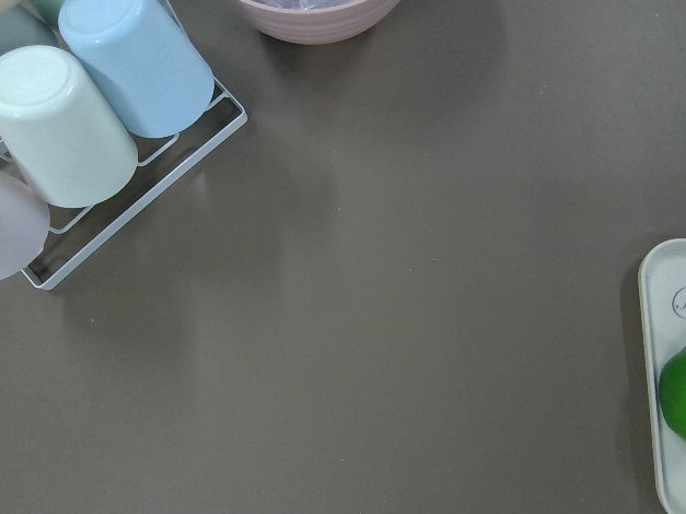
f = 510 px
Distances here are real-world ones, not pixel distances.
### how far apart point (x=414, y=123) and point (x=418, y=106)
Around 16 millimetres.

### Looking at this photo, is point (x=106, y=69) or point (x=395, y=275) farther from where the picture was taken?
Point (x=395, y=275).

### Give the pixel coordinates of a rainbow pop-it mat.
I can't see the rainbow pop-it mat here.

